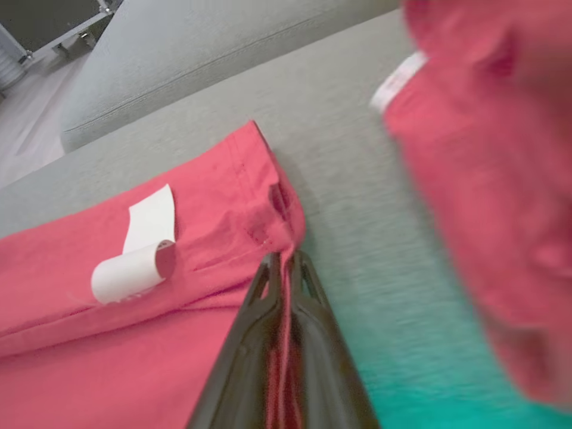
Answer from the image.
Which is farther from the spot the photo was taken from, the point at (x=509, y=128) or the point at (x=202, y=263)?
the point at (x=202, y=263)
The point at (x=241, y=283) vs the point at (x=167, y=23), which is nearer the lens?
the point at (x=241, y=283)
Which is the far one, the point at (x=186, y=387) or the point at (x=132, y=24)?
the point at (x=132, y=24)
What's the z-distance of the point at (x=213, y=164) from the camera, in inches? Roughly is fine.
about 6 inches
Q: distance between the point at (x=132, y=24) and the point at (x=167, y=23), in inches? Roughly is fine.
about 5 inches
